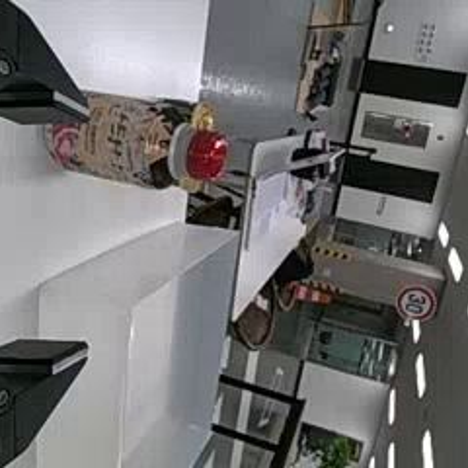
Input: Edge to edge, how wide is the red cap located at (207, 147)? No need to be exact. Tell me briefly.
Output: Close to 3 cm.
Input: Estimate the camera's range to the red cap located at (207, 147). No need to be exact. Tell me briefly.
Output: 30 cm or so.
